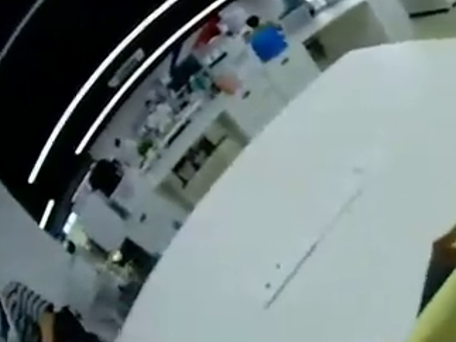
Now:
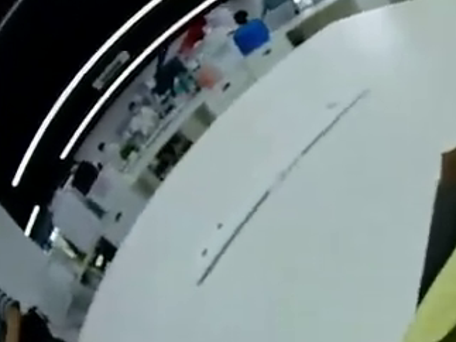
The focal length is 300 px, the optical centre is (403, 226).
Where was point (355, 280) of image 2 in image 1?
[378, 318]
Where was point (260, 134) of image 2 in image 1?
[297, 182]
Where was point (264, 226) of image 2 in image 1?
[314, 272]
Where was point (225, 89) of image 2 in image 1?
[245, 97]
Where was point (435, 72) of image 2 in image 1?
[436, 155]
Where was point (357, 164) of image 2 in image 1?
[379, 236]
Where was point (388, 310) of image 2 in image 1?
[397, 336]
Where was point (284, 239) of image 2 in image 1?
[331, 284]
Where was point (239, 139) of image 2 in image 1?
[276, 180]
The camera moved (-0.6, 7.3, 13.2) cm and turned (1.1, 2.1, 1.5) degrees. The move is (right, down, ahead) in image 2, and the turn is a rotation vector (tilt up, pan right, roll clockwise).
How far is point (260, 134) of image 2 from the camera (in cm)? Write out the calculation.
In image 1: (297, 182)
Lens distortion: too large to triangulate
Depth ≈ 41.1 cm
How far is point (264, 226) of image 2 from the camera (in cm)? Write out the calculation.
In image 1: (314, 272)
Lens distortion: too large to triangulate
Depth ≈ 25.7 cm
